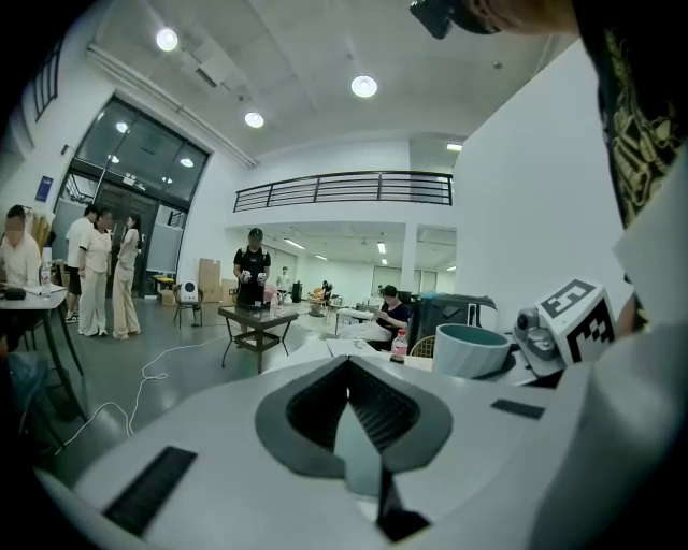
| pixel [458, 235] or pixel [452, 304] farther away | Pixel [458, 235] |
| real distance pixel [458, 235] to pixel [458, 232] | 0.07 meters |
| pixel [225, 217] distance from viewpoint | 4.26 meters |
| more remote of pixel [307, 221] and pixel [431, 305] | Pixel [307, 221] |
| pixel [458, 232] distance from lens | 2.56 meters |
